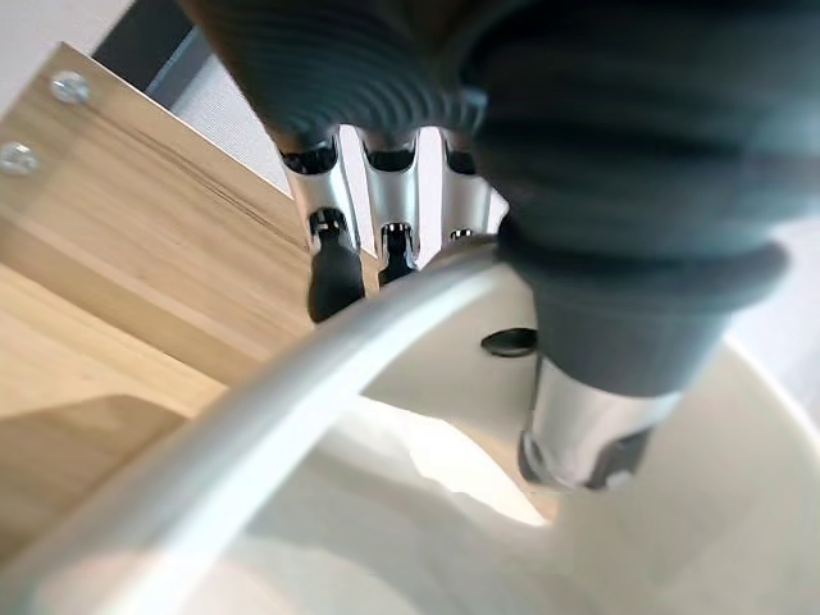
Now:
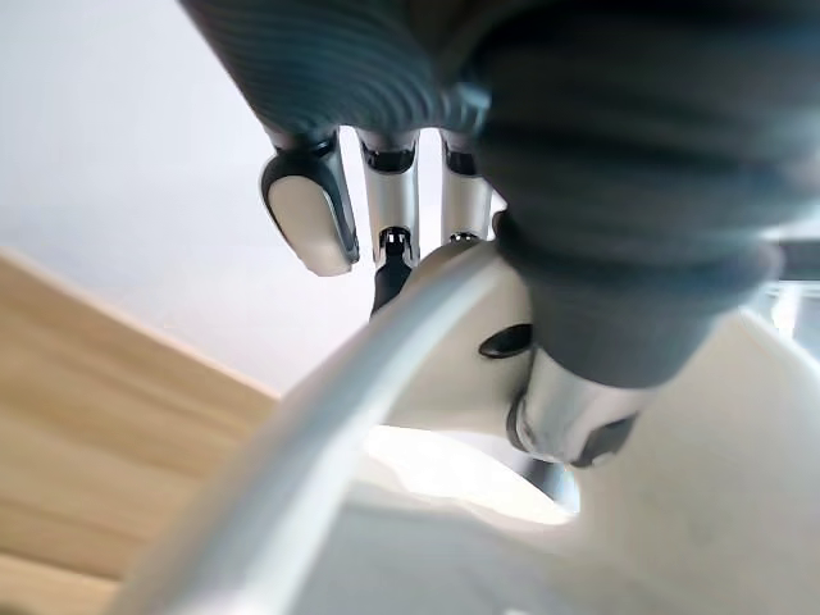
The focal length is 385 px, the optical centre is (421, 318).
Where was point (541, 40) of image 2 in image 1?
on the gripper
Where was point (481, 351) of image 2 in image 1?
moved
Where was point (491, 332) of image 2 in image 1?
moved
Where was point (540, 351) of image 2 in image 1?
on the gripper
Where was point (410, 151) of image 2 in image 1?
on the gripper
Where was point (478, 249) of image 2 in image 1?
on the gripper
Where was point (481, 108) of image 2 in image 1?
on the gripper
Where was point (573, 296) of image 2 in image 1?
on the gripper
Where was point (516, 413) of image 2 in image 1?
on the gripper
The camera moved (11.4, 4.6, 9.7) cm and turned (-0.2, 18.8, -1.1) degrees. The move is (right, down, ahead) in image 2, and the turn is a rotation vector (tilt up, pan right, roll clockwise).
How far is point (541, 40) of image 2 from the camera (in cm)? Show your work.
In image 1: it moves with the camera, so can't triangulate
Estimated depth ~ 4.4 cm
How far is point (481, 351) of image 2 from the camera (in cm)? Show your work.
In image 1: it moved, so can't triangulate
Estimated depth ~ 7.5 cm
